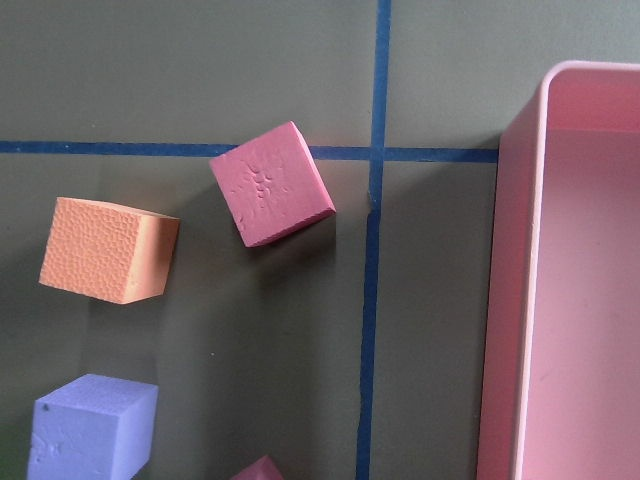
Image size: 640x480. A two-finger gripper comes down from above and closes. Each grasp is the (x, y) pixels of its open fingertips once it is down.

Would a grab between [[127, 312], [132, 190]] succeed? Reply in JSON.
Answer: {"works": true}

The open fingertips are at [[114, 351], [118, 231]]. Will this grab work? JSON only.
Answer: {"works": false, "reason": "finger_hits_object"}

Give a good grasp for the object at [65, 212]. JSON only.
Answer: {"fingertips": [[112, 309], [119, 190]]}

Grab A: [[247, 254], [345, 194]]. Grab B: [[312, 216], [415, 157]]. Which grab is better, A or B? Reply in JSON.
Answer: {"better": "A", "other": "finger_hits_object"}

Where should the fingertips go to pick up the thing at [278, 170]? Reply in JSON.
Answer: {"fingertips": [[226, 213], [331, 164]]}

